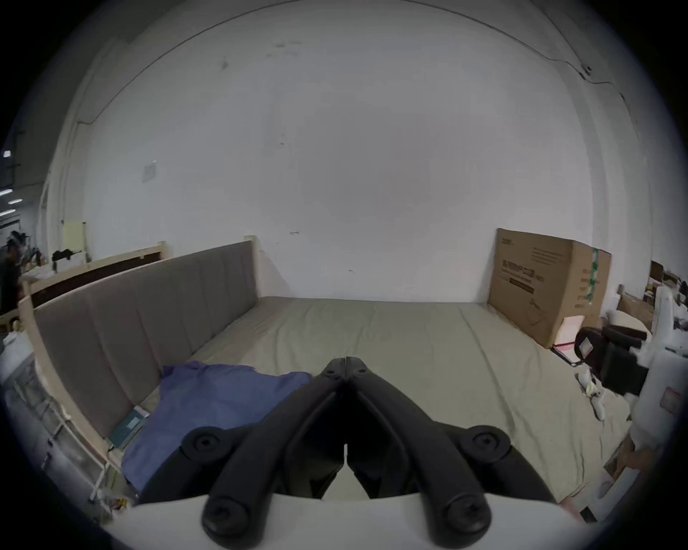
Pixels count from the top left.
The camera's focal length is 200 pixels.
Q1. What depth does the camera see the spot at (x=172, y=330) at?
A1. ~0.505 m

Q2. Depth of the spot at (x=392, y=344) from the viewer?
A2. ~0.742 m

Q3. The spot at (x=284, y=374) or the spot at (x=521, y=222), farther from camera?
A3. The spot at (x=521, y=222)

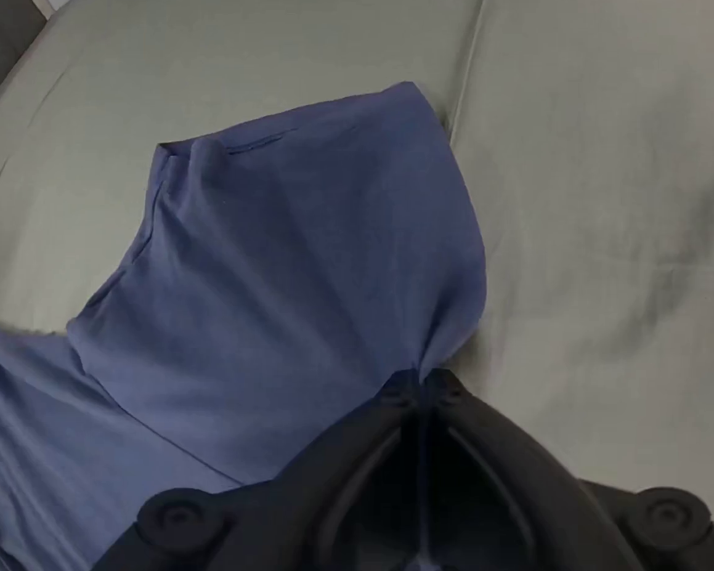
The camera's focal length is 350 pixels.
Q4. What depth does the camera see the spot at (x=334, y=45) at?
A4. ~0.185 m

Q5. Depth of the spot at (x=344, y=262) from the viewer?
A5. ~0.150 m

